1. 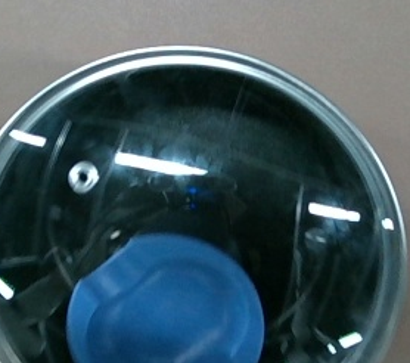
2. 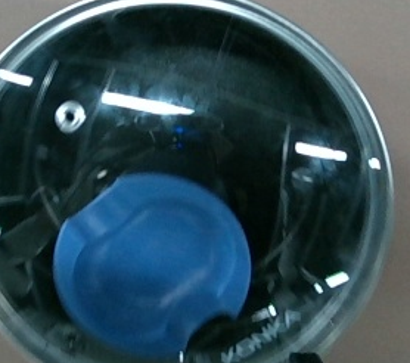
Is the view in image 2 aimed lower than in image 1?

Yes

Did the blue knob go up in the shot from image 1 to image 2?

Yes

